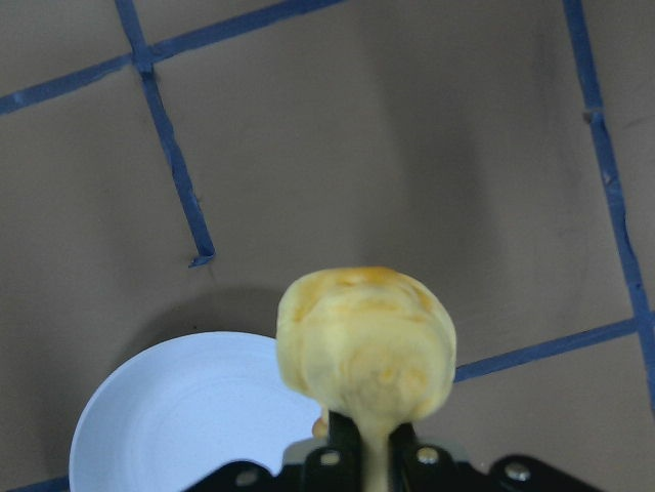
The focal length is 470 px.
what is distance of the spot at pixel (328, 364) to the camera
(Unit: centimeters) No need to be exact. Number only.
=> 13
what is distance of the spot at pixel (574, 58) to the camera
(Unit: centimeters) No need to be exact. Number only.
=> 27
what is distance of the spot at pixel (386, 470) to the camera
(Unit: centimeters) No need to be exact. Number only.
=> 13
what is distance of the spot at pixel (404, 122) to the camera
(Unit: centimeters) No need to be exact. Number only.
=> 27
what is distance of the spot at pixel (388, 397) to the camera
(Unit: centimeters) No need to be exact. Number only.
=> 13
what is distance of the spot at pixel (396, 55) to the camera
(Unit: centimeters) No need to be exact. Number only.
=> 27
